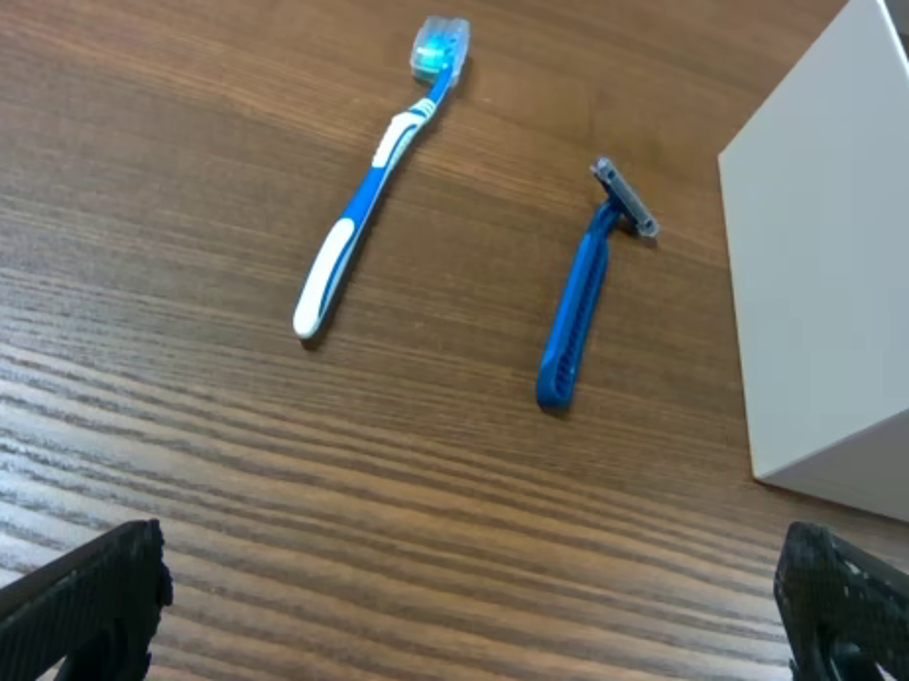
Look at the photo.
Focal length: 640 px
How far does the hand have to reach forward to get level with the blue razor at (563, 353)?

approximately 5.2 inches

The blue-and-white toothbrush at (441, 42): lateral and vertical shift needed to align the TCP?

left by 0.6 inches, up by 2.4 inches

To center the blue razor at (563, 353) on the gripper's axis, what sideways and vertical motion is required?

right by 1.3 inches, down by 1.5 inches

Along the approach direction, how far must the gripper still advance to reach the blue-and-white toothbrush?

approximately 10.2 inches

